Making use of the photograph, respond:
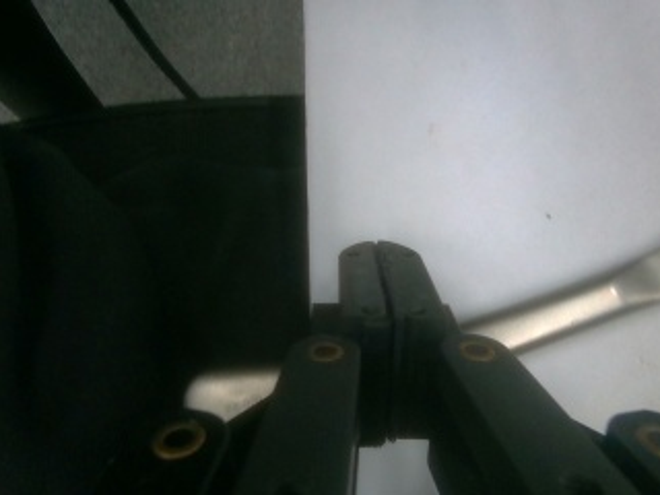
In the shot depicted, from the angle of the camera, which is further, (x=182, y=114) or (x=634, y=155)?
(x=182, y=114)

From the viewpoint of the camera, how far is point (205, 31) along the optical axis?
77.5 cm

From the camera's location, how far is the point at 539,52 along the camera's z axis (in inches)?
4.86

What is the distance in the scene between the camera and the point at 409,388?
0.253ft

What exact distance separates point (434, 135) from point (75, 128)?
0.661 feet

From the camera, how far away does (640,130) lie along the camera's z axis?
11.5 centimetres

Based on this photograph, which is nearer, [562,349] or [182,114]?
[562,349]

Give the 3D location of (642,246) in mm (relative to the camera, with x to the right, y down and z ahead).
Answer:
(76, 0, 108)

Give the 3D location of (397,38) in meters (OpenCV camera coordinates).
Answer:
(0.020, -0.061, 0.130)

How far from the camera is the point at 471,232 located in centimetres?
11.4

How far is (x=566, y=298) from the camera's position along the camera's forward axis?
0.108m

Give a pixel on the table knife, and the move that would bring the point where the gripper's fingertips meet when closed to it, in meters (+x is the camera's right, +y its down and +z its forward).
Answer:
[621,295], offset (0.060, 0.005, -0.006)

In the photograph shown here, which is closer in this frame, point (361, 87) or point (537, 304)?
point (537, 304)

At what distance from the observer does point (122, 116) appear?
23.1 cm

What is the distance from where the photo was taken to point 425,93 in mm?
125

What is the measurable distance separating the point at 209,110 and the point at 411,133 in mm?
134

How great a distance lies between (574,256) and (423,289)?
0.051m
